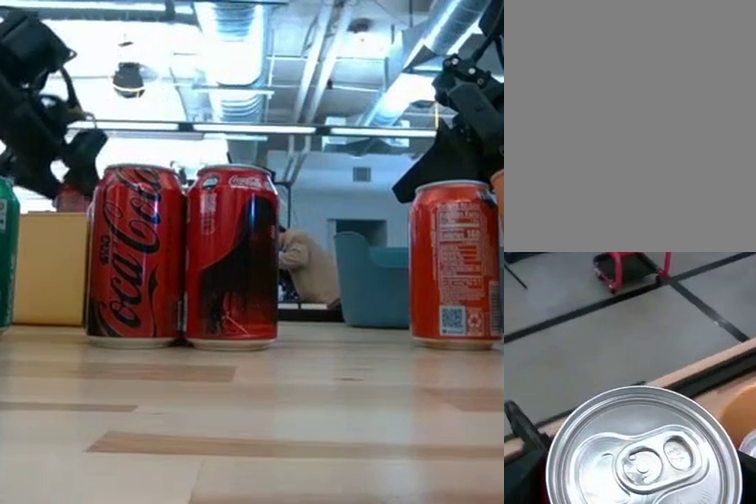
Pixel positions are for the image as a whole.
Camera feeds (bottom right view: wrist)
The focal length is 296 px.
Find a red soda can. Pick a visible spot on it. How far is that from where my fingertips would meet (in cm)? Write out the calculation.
Where the fingertips would meet: at (637, 464), depth ≈ 11.0 cm
Red soda can: at (643, 485), depth ≈ 7.9 cm
Ahead = object depth − fingertip depth = 7.9 − 11.0 = -3.1 cm
Right of the fingertips ≈ -0.1 cm
Down from the fingertips ≈ 0.0 cm
Distance = √(ahead² + right² + down²) = √((-3.1)² + (-0.1)² + 0.0²) = 3.1 cm
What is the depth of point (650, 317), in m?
1.94
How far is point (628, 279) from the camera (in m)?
2.12
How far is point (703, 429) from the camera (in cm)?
8.9
